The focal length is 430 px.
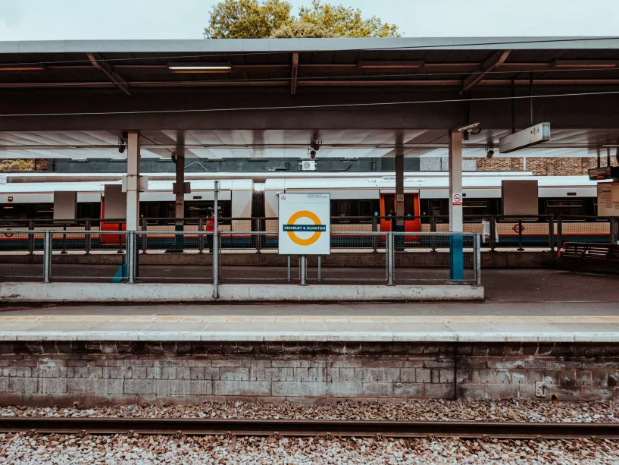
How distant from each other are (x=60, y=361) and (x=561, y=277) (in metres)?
12.5

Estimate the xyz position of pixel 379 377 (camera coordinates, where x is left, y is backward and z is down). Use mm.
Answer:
(-1004, -6182, 2089)

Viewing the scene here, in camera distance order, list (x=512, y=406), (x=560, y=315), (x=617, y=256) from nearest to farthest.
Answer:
1. (x=512, y=406)
2. (x=560, y=315)
3. (x=617, y=256)

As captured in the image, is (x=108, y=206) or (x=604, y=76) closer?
(x=604, y=76)

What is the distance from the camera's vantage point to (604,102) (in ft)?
35.7

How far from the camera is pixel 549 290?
34.3 ft

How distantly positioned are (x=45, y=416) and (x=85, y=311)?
2679mm

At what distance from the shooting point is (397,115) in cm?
1069

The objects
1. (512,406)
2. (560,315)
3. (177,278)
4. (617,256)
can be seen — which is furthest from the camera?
(617,256)

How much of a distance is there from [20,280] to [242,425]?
24.1ft

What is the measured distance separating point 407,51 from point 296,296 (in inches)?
217

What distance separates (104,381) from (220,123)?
265 inches

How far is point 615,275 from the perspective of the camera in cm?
1259

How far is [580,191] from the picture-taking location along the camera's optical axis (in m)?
18.6

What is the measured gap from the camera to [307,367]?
20.2 ft

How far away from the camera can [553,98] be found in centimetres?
1082

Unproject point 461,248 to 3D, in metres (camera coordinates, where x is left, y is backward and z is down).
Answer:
(-3.53, -10.01, 0.37)

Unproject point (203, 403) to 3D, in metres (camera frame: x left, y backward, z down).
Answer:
(1.53, -6.13, 2.46)

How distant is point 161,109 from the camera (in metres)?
10.6

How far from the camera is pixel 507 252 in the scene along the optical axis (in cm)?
1419

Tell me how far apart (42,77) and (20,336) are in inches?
255

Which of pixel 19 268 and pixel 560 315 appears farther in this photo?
pixel 19 268

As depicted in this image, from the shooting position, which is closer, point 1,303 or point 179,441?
point 179,441
